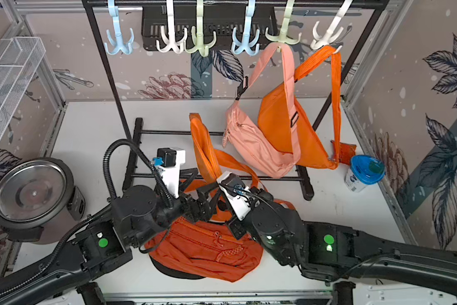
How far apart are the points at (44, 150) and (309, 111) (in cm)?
95.0
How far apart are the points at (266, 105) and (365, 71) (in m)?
0.527
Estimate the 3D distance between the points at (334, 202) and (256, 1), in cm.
67.2
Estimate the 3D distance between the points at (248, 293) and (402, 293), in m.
0.361
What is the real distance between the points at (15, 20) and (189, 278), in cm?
93.4
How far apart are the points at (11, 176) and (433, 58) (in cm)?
117.1
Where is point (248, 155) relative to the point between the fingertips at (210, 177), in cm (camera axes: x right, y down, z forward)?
14.1, -1.8, 29.1
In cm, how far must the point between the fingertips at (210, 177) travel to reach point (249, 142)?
32.6
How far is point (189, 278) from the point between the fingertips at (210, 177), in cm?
32.9
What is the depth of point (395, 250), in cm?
46.0
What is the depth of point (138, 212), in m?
0.477
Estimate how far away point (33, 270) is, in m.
0.466
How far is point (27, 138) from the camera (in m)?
1.160
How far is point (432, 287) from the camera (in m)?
0.448
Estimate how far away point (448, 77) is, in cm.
75.2
